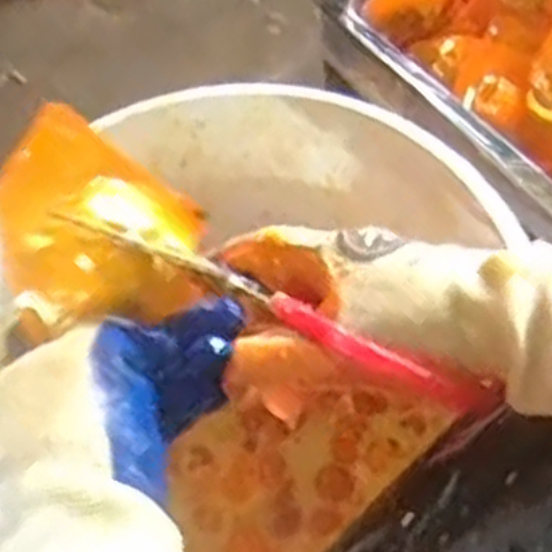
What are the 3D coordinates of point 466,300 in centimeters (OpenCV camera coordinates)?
(6.9, 0.9, 35.9)

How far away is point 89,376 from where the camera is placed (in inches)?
13.25

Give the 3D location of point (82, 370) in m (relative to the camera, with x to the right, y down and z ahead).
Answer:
(-0.064, 0.031, 0.338)

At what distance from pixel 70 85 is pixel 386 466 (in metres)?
0.555

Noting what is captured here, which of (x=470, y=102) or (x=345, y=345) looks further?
(x=470, y=102)

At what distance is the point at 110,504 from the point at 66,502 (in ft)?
0.046

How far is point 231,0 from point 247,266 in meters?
0.717

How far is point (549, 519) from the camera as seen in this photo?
35.0 cm

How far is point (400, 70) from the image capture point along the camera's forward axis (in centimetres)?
70.4

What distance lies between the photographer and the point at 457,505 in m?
0.366

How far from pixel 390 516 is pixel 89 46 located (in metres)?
0.789

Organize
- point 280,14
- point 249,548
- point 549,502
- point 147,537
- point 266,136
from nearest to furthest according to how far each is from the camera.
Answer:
point 147,537, point 549,502, point 266,136, point 249,548, point 280,14

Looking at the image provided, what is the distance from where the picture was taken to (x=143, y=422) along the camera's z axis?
0.343 m

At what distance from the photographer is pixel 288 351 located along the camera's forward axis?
0.371 meters

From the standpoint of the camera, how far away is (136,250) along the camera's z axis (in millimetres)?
374

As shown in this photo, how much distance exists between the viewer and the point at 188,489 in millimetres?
664

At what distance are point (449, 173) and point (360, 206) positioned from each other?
0.329ft

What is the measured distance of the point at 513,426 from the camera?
14.88 inches

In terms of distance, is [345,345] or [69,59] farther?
[69,59]

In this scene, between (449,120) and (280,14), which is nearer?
(449,120)

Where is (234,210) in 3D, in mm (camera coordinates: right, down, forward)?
(-27, -43, 650)

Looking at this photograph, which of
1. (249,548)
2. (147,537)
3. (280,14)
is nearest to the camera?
(147,537)

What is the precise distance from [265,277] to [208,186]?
234 mm
